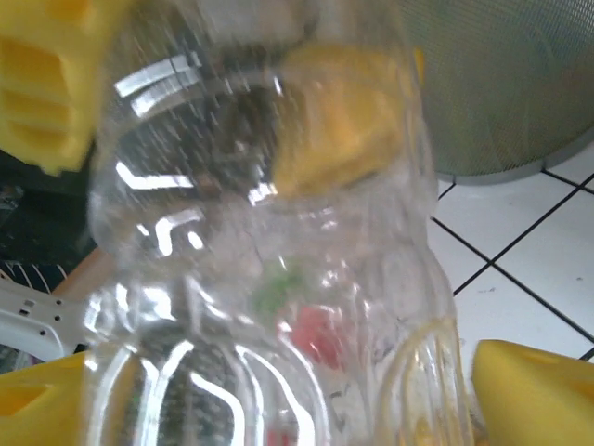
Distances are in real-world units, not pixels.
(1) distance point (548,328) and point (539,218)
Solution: approximately 10 cm
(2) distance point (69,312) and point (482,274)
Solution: approximately 44 cm
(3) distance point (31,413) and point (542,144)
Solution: approximately 39 cm
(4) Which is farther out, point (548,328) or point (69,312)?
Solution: point (69,312)
